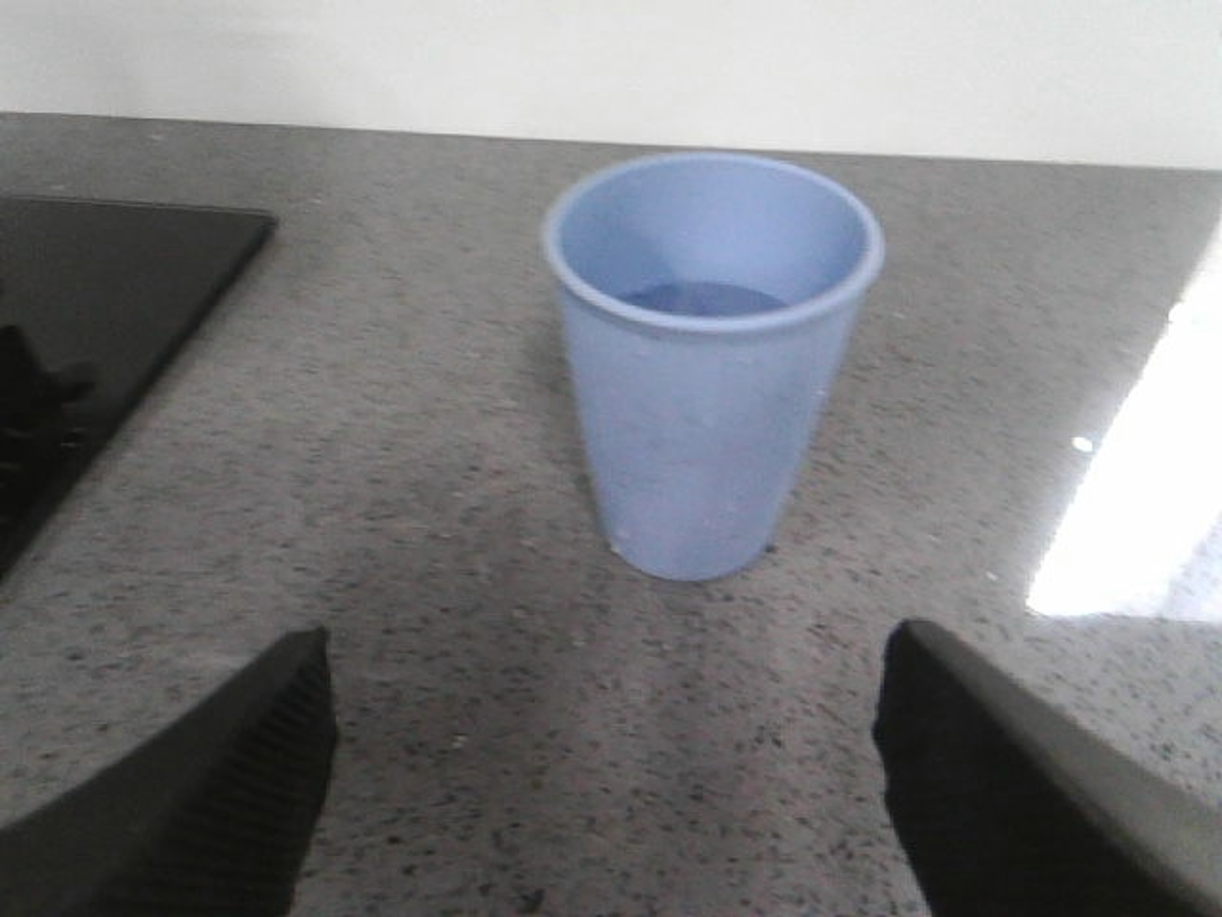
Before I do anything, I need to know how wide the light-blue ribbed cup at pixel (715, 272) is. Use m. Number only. 0.071
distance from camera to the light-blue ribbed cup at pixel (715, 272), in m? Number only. 0.278
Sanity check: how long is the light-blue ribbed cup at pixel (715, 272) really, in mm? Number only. 112
